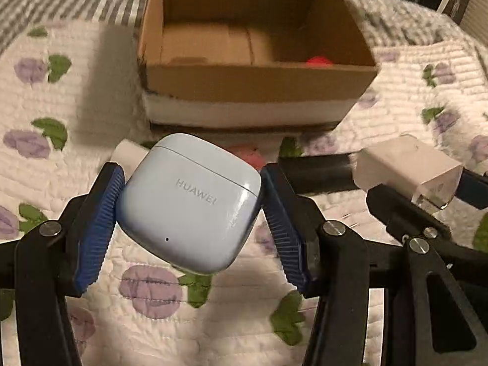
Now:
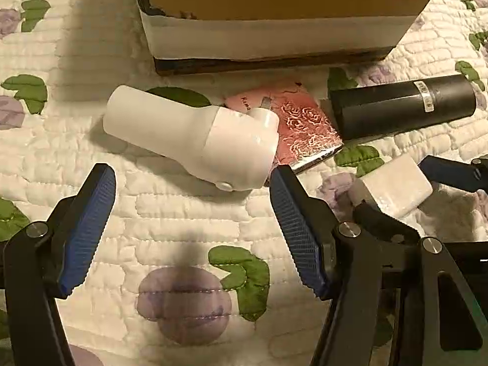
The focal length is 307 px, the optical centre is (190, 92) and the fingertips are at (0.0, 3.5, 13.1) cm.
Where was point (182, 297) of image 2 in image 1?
[150, 285]
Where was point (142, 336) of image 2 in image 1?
[120, 308]
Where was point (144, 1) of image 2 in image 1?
[143, 84]
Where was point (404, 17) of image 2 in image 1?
[348, 101]
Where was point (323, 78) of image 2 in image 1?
[276, 145]
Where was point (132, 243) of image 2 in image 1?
[121, 246]
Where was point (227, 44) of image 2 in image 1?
[204, 116]
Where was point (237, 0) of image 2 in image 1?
[212, 91]
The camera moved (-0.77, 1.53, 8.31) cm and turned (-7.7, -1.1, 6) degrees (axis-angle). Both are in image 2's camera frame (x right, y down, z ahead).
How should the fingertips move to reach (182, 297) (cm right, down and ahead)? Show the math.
Match in image 1: (150, 285)
Lens distortion: too large to triangulate
Estimated depth ≈ 13.1 cm
Right of the camera ≈ -0.4 cm
Down from the camera ≈ 10.5 cm
From the fingertips = (right, down, depth) − fingertips = (-0.4, 10.5, 13.1) − (0.0, 3.5, 13.1) = (-0.4, 7.0, 0.0) cm
Would the fingertips close on that exact spot? no
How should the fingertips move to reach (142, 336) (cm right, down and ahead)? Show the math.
Match in image 1: (120, 308)
Lens distortion: large, but it mostly cancels out here
Corrected for the turn = (120, 308) rotated by (7.7, 1.1, -6) degrees = (150, 256)
Parallax in y = 256 − 336 = -80 px
Pixels from centre = 256 − 92 = 164 px
Depth = (focal length × move down − pixels from centre × move ahead) / parallax = (307 × 1.53 − 164 × 8.31) / (-80) = (469.71 − 1362.84) / (-80) = -893.13 / (-80) = 11.2 cm
Right of the camera ≈ -2.3 cm
Down from the camera ≈ 11.8 cm
From the fingertips = (right, down, depth) − fingertips = (-2.3, 11.8, 11.2) − (0.0, 3.5, 13.1) = (-2.3, 8.3, -1.9) cm
Would the fingertips close on that exact spot? no
